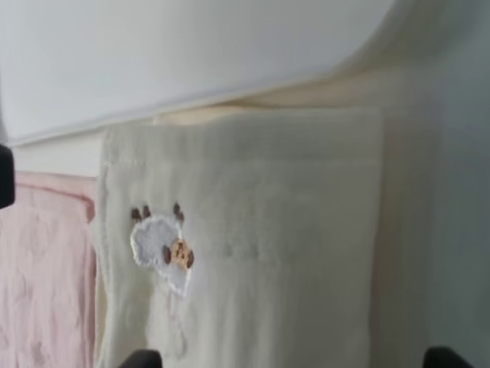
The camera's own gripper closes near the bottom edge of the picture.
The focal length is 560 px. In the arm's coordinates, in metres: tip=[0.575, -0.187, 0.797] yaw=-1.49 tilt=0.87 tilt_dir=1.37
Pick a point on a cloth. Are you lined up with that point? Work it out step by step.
Cloth: pixel (262, 338)
Going straight down, the gripper lands at: (450, 298)
Gap right in the picture ≈ -0.039 m
Gap up in the picture ≈ -0.014 m
Picture right, in the arm's axes = (cos(yaw), sin(yaw)) = (cos(-1.49), sin(-1.49)) = (0.081, -0.997)
Picture up, in the arm's axes = (-sin(yaw), cos(yaw)) = (0.997, 0.081)
Move = gap right · picture right + gap up · picture up = -0.039 · (0.081, -0.997) + (-0.014) · (0.997, 0.081) = (-0.017, 0.038) m
New position = tip + move = (0.575, -0.187) + (-0.017, 0.038) = (0.558, -0.149) m
Distance to move = √((-0.017)² + 0.038²) = 0.042 m
Lined up (within 0.02 m)? 0.042 ≥ 0.02, so no
